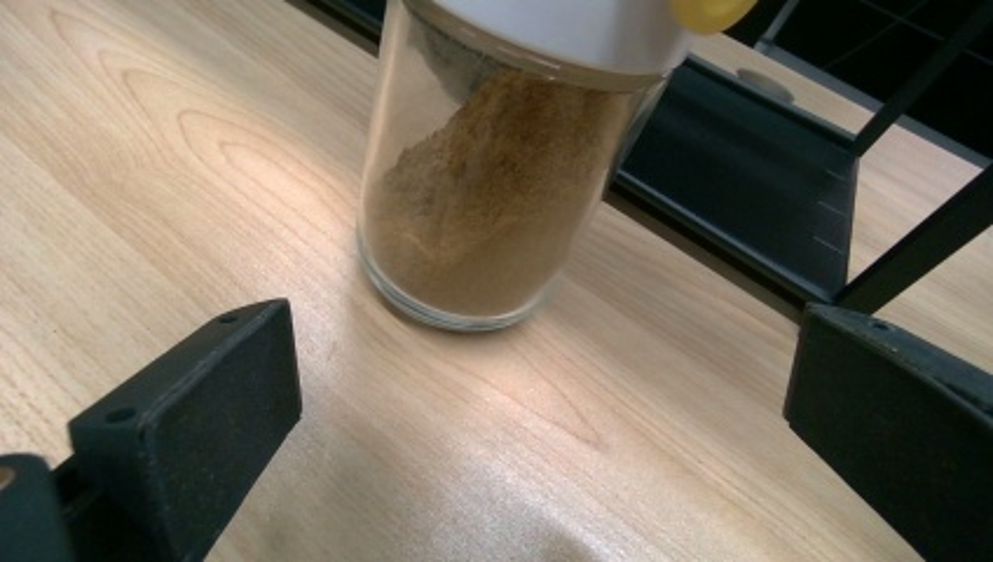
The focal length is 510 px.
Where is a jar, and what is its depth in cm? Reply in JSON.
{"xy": [504, 115], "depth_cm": 7.0}
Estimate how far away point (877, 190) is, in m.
0.24
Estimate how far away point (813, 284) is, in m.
0.15
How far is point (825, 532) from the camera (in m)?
0.10
